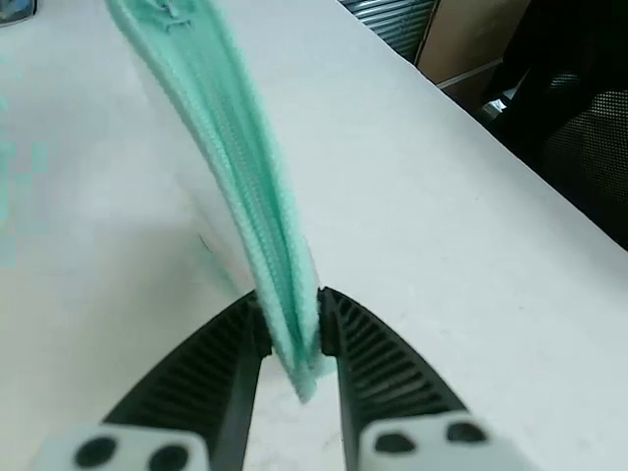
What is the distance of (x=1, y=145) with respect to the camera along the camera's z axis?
0.306 meters

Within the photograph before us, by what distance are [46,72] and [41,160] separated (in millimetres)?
85

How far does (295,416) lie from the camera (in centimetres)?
26.4

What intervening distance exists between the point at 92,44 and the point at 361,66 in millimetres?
234

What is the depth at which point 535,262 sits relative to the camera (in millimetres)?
357

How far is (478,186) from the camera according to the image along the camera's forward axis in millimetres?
382

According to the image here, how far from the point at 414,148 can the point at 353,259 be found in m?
0.128

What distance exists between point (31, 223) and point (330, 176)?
0.682 feet

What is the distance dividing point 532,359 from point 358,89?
268mm

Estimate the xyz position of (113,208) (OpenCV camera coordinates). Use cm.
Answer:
(-14.3, -1.9, 30.1)

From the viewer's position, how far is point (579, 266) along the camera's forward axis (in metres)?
0.364

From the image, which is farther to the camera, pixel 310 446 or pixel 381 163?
pixel 381 163

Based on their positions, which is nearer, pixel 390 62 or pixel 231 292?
pixel 231 292

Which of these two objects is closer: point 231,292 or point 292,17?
point 231,292

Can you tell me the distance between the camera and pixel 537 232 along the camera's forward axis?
372 mm

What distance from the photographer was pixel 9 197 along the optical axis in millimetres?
290

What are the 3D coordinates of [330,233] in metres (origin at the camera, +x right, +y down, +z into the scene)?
(0.004, -0.002, 0.328)

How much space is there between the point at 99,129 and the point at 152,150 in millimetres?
42

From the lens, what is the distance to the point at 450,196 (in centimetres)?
37.0

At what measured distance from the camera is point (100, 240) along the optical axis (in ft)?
0.946

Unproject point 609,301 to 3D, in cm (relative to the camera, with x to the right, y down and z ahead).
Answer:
(22.7, 5.2, 35.3)
